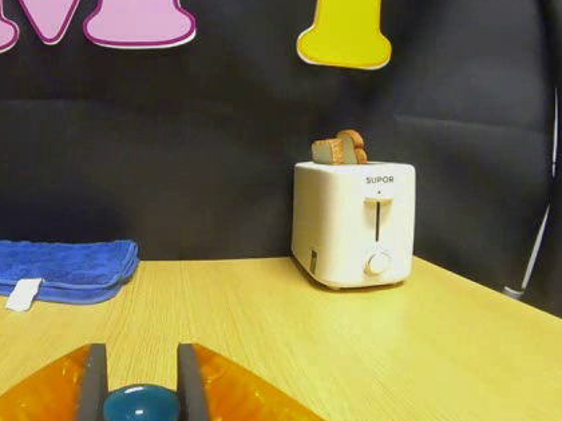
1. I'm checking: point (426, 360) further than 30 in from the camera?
No.
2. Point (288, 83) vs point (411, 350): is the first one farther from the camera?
Yes.
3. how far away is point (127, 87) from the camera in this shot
Around 21.3 in.
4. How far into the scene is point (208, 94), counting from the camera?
Around 22.8 in.
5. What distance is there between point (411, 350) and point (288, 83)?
Around 17.3 in.
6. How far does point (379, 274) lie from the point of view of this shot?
Around 20.4 in.
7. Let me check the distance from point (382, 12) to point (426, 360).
Around 21.1 in.
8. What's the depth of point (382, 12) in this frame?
Around 23.2 in.
